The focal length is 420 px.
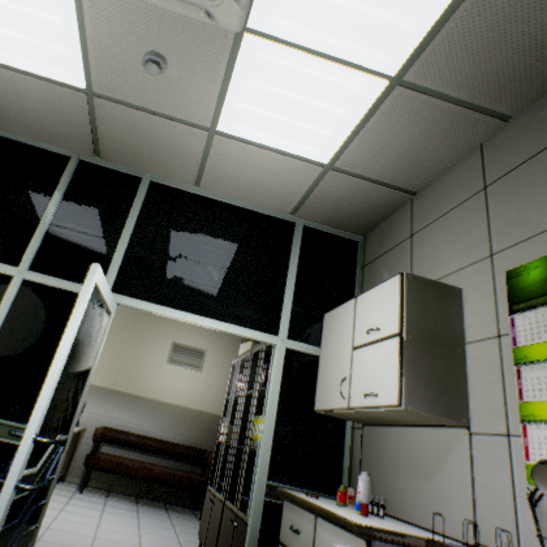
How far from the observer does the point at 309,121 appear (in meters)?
2.96

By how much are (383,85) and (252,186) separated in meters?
1.63

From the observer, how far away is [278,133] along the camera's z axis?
3.12 meters

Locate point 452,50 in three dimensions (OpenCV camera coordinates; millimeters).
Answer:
(993, -1257, 2281)

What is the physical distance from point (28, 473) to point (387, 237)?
3221 millimetres

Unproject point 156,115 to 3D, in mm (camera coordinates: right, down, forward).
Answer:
(-937, -1274, 3120)

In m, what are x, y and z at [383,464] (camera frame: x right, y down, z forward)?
(0.75, 1.30, 3.23)

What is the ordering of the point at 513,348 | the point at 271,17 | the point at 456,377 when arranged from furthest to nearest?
the point at 456,377, the point at 513,348, the point at 271,17

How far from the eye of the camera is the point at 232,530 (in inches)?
164

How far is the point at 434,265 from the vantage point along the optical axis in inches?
125

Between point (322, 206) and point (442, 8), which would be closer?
point (442, 8)

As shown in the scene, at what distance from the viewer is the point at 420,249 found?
3.39 m

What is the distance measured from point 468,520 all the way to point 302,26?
263 cm

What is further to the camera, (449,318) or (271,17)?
(449,318)

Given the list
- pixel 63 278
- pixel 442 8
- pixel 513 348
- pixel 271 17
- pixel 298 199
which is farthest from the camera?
pixel 298 199

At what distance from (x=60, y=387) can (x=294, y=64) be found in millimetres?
2487

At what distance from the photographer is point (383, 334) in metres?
2.77

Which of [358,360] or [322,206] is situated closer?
[358,360]

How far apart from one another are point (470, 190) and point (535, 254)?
2.53 ft

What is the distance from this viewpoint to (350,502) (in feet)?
10.0

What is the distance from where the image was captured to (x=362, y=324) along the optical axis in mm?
3070

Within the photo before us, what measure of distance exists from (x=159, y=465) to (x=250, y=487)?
3867mm

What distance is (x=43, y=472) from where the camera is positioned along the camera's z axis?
2733 mm
